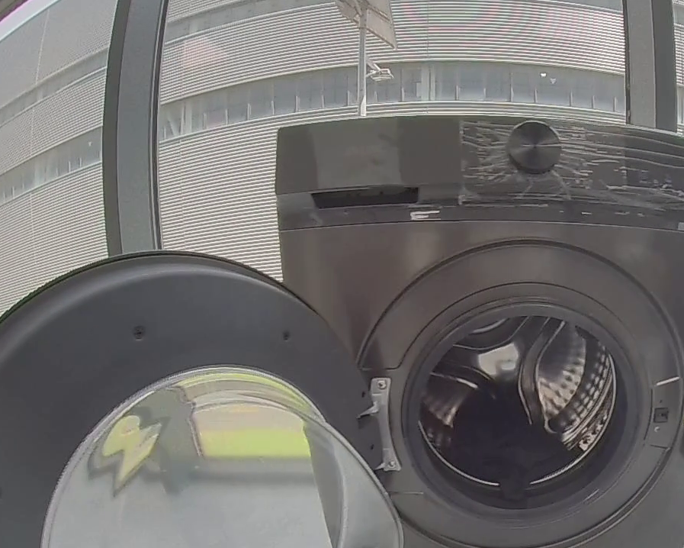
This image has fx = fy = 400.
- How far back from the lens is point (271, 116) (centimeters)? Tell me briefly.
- Approximately 120.7cm.
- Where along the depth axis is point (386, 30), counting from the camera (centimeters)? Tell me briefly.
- Roughly 110.5cm.
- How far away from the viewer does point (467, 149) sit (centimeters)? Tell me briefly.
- Depth: 43.3cm.
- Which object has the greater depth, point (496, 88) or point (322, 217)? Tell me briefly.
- I think point (496, 88).
